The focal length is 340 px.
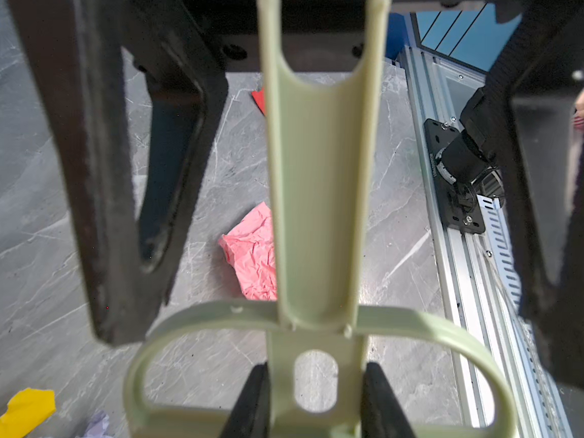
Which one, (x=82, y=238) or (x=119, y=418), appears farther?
(x=119, y=418)

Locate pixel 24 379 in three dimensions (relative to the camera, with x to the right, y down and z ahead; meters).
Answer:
(-0.190, 0.106, 0.270)

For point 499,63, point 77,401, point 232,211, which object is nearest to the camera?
point 499,63

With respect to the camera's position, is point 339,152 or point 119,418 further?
point 119,418

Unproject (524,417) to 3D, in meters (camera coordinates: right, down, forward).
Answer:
(0.252, 0.199, 0.369)

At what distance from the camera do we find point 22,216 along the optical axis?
0.317 m

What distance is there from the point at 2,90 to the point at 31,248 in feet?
0.586

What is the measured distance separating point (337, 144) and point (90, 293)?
51 millimetres

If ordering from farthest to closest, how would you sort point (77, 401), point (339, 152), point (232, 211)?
point (232, 211), point (77, 401), point (339, 152)

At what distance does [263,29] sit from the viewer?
0.185ft

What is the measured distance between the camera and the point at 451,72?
668mm

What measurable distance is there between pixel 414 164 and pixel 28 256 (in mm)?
465

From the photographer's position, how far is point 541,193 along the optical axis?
0.237 feet

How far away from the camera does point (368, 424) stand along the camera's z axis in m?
0.078

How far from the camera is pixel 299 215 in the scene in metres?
0.070

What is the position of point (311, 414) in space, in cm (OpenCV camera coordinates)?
(0.6, 5.0, 9.9)

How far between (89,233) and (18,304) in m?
0.292

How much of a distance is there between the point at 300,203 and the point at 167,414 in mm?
80

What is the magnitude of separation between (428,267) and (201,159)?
0.388 meters

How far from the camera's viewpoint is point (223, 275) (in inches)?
13.52

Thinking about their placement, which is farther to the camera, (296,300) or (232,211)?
(232,211)

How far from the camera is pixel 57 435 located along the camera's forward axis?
0.859ft

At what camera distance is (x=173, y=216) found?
8.5cm
